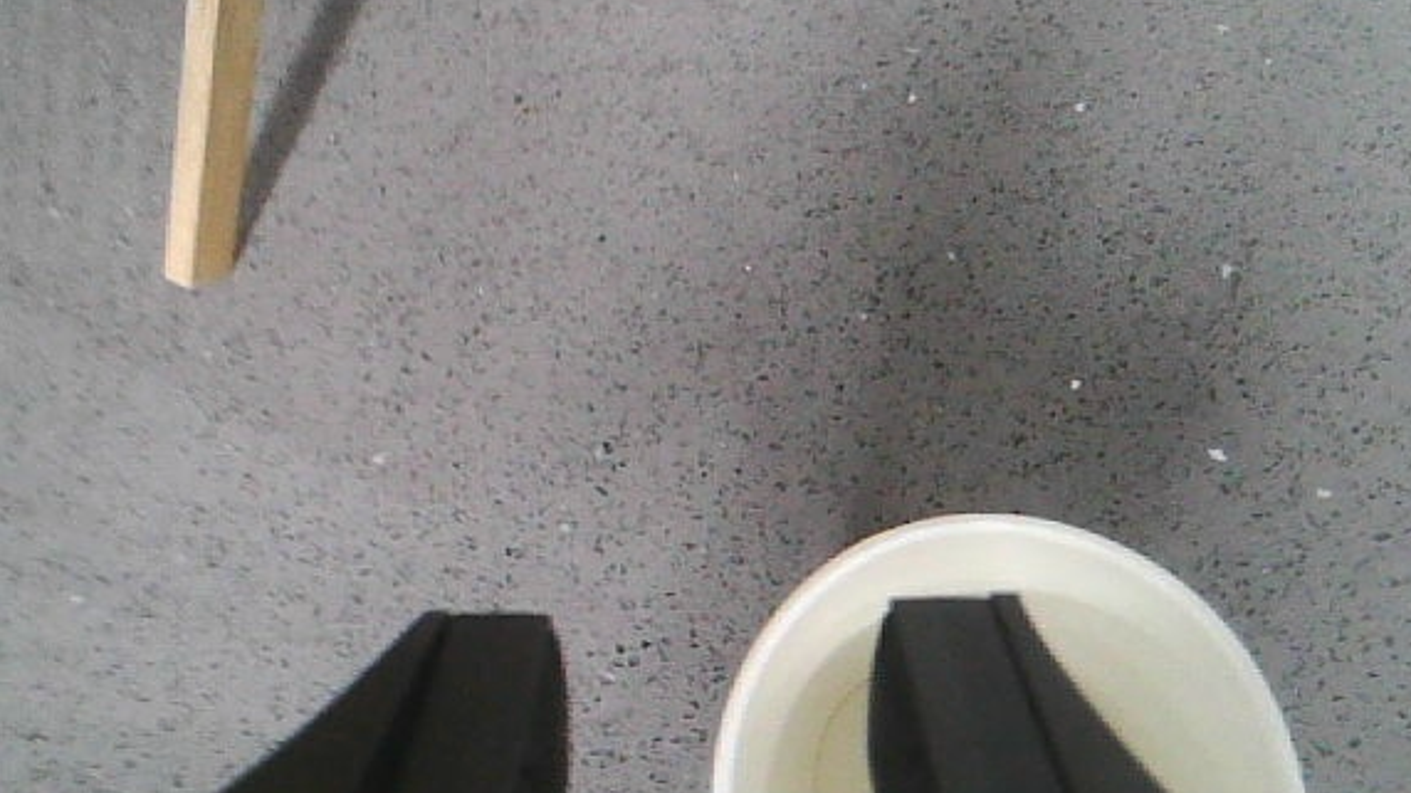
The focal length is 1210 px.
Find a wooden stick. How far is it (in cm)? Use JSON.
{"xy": [221, 55], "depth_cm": 34.5}
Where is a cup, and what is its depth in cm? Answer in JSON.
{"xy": [1182, 697], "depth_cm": 19.7}
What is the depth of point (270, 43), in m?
0.39
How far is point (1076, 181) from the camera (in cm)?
35.7
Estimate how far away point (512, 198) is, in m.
0.37
